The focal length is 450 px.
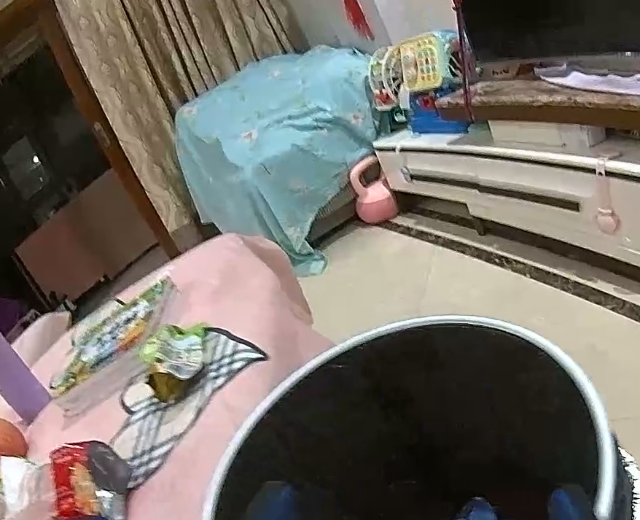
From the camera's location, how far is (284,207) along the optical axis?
5.501ft

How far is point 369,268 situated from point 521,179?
0.611 metres

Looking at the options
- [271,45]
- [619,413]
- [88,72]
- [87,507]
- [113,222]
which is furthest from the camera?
[113,222]

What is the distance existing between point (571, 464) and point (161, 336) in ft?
1.267

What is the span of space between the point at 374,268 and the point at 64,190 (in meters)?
3.095

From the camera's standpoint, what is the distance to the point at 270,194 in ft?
5.402

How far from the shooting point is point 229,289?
53.1 centimetres

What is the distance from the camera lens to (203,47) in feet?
7.500

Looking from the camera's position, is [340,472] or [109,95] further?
[109,95]

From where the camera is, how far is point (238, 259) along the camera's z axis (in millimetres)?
626

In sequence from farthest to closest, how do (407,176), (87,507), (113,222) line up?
(113,222) > (407,176) > (87,507)

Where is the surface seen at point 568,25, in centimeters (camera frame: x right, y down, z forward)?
(53.4, -60.8, 85.9)

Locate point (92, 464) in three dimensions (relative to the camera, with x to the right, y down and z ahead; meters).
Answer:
(-0.169, 0.128, 0.265)

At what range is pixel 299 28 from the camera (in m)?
2.407

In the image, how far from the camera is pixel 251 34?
2372 mm

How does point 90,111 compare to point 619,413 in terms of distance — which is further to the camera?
point 90,111

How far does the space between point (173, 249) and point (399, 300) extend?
1.710 m

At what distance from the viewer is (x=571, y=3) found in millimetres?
815

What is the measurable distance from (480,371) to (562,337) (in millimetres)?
740

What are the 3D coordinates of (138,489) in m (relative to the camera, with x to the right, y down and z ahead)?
(-0.146, 0.159, 0.289)

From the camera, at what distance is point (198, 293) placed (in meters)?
0.550

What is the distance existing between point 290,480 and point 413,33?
179.2 cm

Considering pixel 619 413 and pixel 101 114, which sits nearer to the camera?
pixel 619 413
